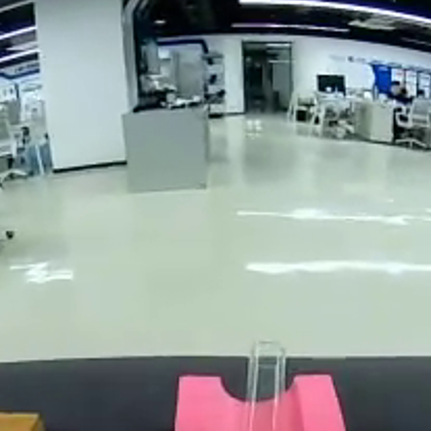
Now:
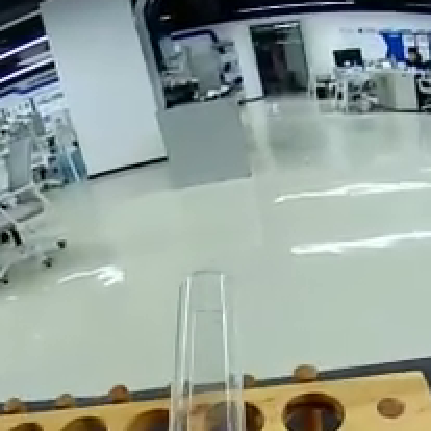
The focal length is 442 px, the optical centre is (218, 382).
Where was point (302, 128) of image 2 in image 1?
[276, 147]
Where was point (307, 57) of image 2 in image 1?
[293, 78]
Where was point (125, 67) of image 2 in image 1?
[105, 66]
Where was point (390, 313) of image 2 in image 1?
[308, 336]
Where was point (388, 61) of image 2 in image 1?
[370, 91]
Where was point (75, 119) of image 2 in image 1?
[49, 112]
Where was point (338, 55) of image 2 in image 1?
[321, 79]
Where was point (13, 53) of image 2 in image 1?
[3, 37]
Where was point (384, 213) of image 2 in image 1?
[328, 238]
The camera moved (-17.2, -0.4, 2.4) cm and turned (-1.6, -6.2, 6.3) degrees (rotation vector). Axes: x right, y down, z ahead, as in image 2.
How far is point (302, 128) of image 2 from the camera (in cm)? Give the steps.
Match in image 1: (276, 147)
Lens distortion: too large to triangulate
Depth by eye ≈ 444.3 cm
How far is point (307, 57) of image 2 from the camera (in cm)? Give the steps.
Match in image 1: (293, 78)
Lens distortion: too large to triangulate
Depth by eye ≈ 497.0 cm
